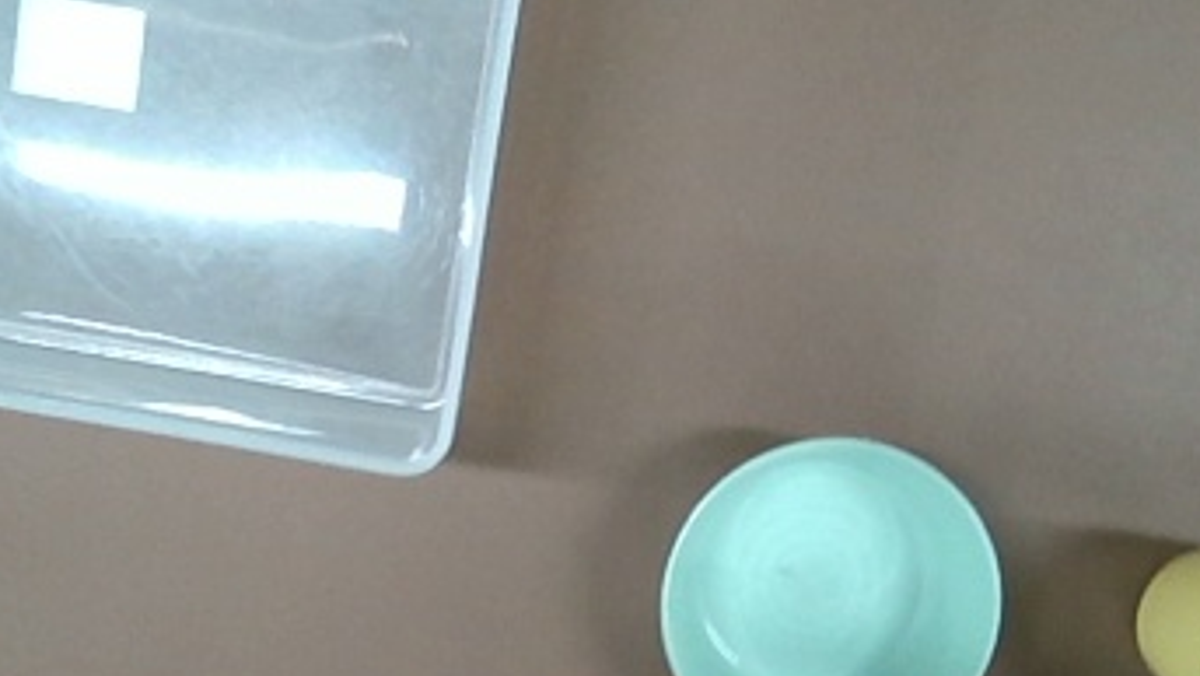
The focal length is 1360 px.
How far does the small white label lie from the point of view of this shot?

around 48 cm

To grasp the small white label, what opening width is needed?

around 5 cm

